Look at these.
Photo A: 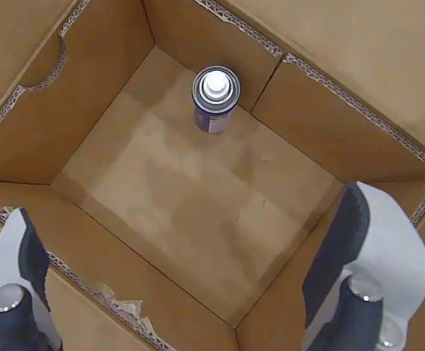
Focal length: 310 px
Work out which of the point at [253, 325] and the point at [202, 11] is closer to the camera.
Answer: point at [202, 11]
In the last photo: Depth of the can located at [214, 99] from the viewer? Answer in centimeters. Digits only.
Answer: 28.2
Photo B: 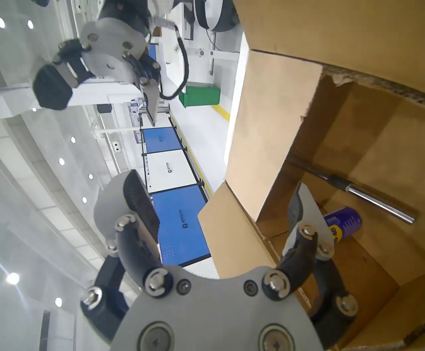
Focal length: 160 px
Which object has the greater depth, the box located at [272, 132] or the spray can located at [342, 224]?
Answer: spray can
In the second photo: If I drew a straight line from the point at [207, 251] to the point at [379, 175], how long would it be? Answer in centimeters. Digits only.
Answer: 245.8
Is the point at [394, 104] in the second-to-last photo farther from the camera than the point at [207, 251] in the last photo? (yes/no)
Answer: no
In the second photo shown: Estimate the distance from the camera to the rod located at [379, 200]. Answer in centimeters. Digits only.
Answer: 20.9
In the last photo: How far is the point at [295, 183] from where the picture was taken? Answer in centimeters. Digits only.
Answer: 36.0
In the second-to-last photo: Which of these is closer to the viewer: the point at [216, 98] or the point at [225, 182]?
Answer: point at [216, 98]
